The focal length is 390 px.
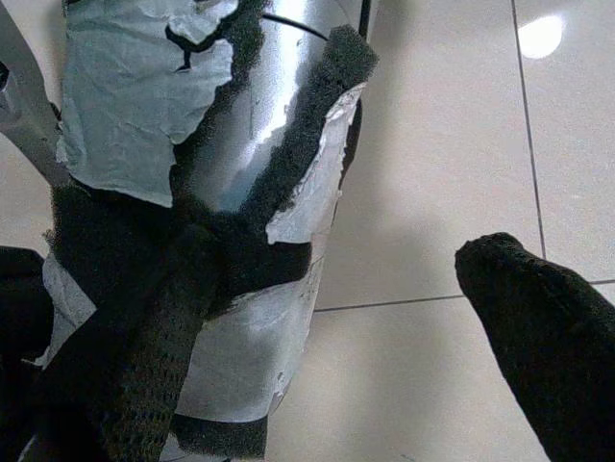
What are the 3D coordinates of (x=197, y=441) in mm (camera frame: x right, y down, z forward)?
(-35, 67, 121)

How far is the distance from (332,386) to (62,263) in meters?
0.410

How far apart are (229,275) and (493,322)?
6.5 cm

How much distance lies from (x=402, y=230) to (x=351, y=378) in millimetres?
185

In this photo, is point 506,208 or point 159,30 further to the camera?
point 506,208

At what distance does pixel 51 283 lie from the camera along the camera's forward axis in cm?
11.3

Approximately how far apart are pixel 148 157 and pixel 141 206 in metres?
0.013

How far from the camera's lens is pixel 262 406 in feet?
0.405

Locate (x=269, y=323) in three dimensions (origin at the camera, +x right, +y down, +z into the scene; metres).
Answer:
(-0.011, 0.028, 0.112)

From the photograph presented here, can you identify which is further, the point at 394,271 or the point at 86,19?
the point at 394,271

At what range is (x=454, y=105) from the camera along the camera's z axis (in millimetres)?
453

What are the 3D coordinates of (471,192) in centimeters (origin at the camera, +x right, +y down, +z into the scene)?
(19.0, -3.9, 45.2)

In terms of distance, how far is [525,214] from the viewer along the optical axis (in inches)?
17.45

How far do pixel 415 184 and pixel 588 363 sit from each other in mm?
415

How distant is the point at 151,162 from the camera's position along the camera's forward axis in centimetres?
9.2

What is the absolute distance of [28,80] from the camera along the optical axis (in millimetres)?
391

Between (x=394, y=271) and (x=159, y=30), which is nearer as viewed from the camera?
(x=159, y=30)

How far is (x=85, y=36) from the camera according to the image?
9.0cm

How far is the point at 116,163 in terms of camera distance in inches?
3.68

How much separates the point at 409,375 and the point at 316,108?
0.420 metres

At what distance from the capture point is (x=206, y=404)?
0.118 meters
